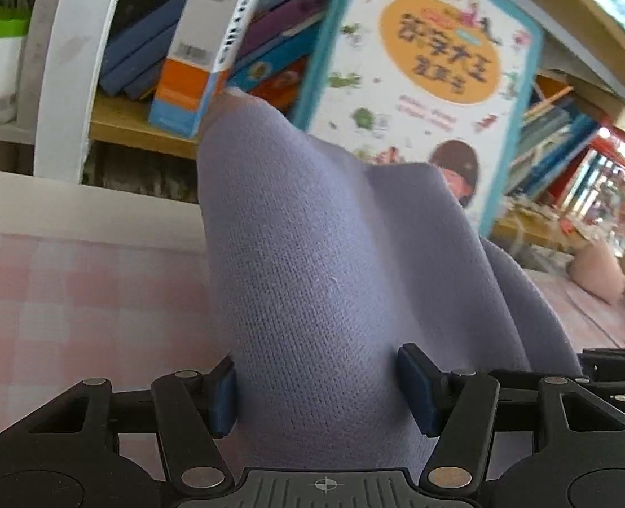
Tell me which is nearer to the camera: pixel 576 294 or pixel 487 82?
pixel 487 82

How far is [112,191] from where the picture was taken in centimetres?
29.2

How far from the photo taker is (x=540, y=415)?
0.074 meters

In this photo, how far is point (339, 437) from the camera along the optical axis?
115 mm

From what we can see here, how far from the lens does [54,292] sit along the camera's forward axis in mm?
193

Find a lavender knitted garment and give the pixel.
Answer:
(328, 267)

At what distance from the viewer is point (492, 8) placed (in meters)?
0.341

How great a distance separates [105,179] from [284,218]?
232 mm

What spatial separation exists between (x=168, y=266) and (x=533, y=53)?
0.420 meters

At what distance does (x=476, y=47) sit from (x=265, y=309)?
355mm

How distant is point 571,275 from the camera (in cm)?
53.6

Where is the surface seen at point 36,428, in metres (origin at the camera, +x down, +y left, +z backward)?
(0.036, 0.057, -0.067)

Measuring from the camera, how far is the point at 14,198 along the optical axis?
0.237 metres

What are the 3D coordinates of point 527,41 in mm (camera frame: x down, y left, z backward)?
(-230, -229, -370)

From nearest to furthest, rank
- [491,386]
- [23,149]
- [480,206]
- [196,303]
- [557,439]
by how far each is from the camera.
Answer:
[557,439], [491,386], [196,303], [23,149], [480,206]

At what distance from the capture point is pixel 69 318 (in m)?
0.186

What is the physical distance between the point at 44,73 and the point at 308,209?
22.3 centimetres

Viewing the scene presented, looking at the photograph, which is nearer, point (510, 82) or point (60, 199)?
point (60, 199)
